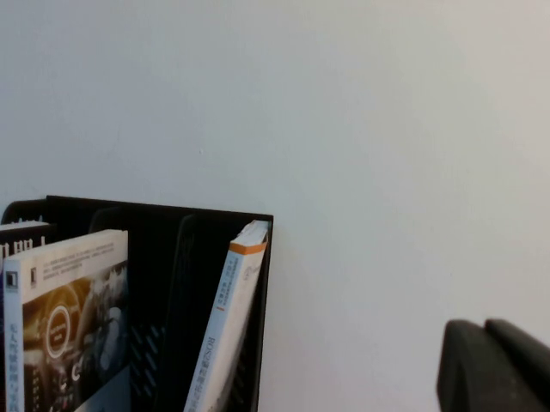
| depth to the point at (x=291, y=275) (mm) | 561 |
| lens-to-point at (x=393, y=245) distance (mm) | 549 |
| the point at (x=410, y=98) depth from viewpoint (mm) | 528 |
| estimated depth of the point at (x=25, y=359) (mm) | 355 |
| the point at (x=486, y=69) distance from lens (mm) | 518 |
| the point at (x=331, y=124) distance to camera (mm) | 537 |
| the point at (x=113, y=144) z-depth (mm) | 563 |
